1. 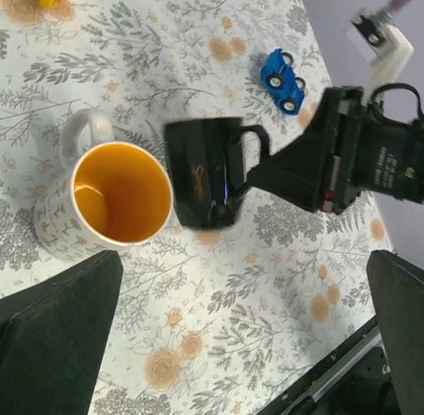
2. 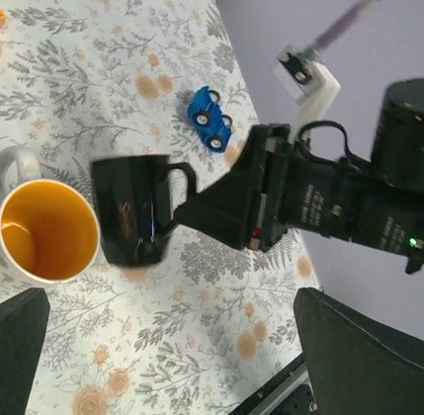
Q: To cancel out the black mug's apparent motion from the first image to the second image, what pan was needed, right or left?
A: left
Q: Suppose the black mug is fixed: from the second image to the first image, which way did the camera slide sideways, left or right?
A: left
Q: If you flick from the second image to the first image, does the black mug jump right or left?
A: right
